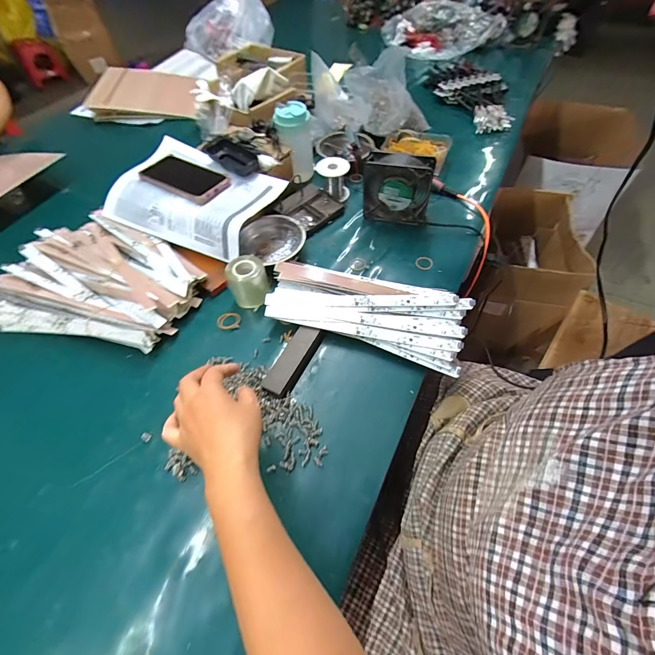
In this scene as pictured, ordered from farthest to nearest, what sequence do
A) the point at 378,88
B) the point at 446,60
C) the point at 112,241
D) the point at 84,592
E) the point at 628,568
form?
the point at 446,60 → the point at 378,88 → the point at 112,241 → the point at 84,592 → the point at 628,568

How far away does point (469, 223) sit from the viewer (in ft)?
2.131

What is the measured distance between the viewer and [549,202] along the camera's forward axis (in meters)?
1.150

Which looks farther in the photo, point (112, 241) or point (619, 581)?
point (112, 241)

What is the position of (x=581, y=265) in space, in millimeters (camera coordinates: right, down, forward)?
(742, -181, 997)

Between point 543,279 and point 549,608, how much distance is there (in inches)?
37.10

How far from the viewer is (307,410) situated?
1.498 ft

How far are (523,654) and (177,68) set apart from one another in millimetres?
1744

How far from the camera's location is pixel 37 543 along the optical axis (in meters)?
0.382

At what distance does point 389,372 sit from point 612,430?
0.286m

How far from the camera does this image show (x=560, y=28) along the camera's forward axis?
1.209 metres

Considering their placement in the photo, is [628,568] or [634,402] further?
[634,402]

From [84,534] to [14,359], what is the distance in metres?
0.312

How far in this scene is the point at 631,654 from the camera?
0.477 ft

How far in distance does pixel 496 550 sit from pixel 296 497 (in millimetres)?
231

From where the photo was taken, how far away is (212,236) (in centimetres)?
57.1

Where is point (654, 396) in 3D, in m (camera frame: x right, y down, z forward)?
(0.210, 0.044, 0.219)

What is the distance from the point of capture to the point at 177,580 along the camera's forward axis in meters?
0.358

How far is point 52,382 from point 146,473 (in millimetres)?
222

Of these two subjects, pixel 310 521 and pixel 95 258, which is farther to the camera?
pixel 95 258

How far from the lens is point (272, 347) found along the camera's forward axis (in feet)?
1.711

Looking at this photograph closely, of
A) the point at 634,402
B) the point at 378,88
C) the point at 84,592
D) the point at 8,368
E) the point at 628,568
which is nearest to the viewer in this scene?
the point at 628,568

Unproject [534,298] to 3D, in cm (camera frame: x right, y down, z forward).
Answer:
(61.0, -8.6, 100.5)
